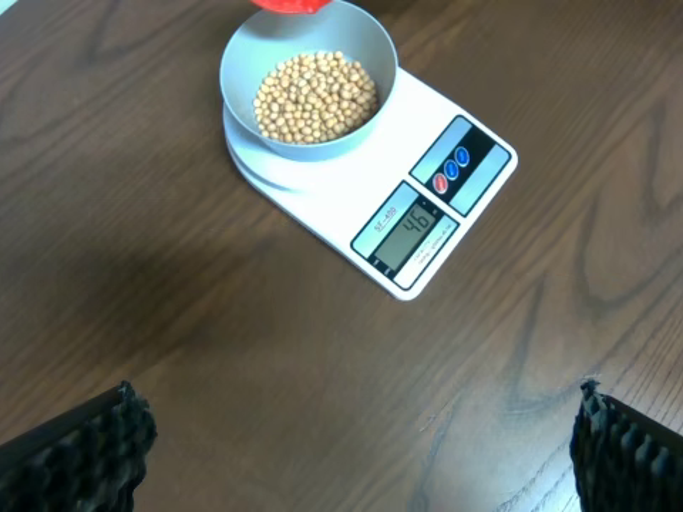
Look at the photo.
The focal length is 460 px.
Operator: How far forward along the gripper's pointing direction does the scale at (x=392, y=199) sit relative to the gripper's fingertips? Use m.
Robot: 0.261 meters
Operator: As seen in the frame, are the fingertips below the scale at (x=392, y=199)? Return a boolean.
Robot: True
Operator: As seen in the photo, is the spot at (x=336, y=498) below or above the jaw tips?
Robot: Below
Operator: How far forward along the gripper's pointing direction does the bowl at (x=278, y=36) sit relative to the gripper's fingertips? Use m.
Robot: 0.304 meters
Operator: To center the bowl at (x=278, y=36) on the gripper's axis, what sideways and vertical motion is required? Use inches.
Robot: Left by 2.5 inches, up by 2.7 inches
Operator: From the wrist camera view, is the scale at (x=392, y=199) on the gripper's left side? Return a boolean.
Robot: False
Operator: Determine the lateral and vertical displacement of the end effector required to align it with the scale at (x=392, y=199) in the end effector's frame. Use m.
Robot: Right by 0.020 meters, down by 0.043 meters
